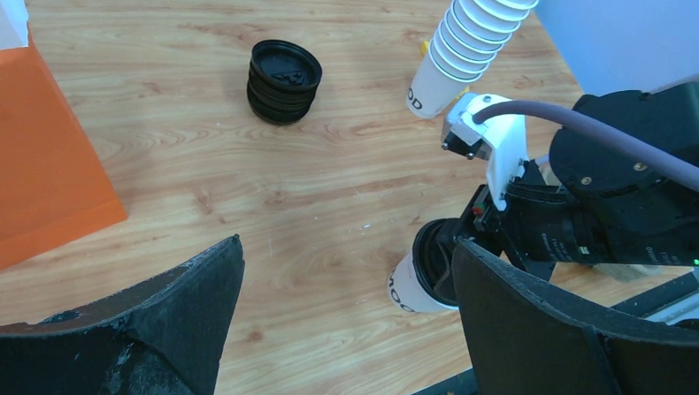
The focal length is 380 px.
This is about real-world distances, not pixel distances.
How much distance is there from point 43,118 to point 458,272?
0.903ft

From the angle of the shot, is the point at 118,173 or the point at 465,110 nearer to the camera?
the point at 465,110

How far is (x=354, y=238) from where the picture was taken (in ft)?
1.656

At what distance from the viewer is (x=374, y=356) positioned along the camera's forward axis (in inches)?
17.66

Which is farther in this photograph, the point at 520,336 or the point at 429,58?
the point at 429,58

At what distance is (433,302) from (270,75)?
33.6cm

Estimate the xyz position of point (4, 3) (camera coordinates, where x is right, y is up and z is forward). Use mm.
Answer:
(-193, 109, 214)

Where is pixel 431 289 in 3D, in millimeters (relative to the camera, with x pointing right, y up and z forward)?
(81, -91, 375)

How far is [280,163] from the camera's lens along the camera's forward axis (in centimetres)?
52.0

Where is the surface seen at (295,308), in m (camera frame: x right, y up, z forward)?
(-0.063, -0.130, 0.445)

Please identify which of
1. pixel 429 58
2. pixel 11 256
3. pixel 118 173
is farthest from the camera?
pixel 429 58

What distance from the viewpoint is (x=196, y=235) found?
0.447 metres

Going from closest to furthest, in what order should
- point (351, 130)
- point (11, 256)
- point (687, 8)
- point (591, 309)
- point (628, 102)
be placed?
point (591, 309) < point (628, 102) < point (11, 256) < point (351, 130) < point (687, 8)

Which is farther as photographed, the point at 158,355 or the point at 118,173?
the point at 118,173

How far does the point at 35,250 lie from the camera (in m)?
0.381

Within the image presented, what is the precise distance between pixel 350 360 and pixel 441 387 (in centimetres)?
12.3

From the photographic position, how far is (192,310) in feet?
0.329

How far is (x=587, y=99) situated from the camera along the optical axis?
0.666ft

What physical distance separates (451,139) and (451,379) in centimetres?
34.0

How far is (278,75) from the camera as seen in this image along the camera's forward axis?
49.0 centimetres

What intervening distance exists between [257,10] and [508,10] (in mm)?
391

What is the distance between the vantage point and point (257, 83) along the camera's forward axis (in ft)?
1.560
